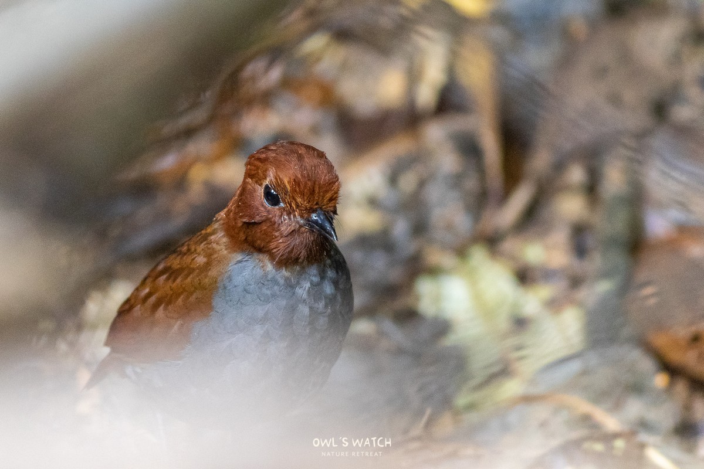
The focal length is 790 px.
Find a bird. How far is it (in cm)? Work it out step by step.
Location: (244, 297)
Edge pixels: (162, 403), (335, 173)
Size in the image = sqrt((335 - 162)^2 + (403 - 173)^2) = 288 px
True size: about 9.7 cm
Distance = focal length * true size / size in the image = 790 * 9.7 / 288 = 26.6 cm
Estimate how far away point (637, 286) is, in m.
0.343
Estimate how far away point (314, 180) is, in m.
0.247
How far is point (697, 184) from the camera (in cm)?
33.8
